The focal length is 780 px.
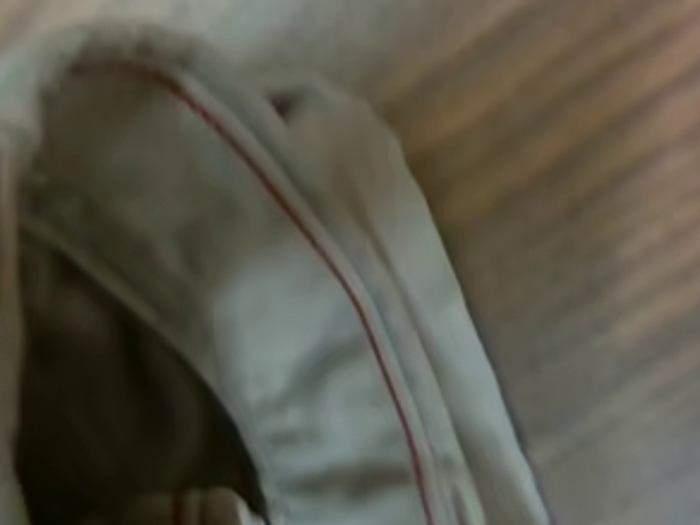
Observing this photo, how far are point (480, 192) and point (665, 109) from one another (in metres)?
0.036

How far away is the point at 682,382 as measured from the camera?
6.80 inches

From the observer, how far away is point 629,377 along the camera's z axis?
0.172 metres

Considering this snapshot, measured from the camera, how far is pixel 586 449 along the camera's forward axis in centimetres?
17.6

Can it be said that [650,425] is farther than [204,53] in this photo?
Yes

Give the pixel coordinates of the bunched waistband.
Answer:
[169, 137]

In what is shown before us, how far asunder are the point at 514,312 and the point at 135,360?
0.256 ft

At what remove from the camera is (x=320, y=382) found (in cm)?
14.4

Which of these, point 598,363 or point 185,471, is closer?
point 185,471

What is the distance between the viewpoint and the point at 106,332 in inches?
5.52

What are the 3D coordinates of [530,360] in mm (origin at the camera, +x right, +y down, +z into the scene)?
(36, 21, 171)

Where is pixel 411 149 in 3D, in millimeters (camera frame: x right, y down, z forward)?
(11, -22, 160)

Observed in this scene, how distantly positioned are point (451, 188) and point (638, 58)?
0.132 feet

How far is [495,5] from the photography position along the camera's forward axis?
154 mm

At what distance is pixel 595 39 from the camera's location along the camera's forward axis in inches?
6.14

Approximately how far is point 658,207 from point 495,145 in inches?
1.32

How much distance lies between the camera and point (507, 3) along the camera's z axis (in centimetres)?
15.4

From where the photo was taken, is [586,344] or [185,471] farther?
[586,344]
